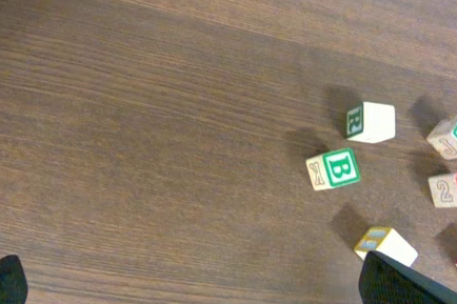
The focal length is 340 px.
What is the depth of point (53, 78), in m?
0.309
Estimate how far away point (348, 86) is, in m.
0.346
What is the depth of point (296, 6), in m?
0.355
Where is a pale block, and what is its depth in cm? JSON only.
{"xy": [371, 116], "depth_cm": 30.7}
